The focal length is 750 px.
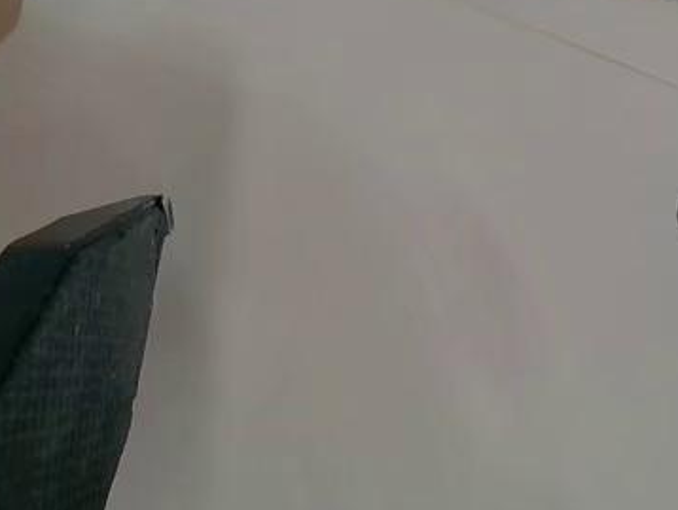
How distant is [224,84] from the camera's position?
0.868 feet

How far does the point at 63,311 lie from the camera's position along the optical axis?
0.234 ft

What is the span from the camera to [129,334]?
0.091 metres

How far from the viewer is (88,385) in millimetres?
77

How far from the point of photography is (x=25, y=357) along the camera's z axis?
65 millimetres

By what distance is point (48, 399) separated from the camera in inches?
2.69

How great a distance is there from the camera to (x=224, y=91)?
10.30 inches
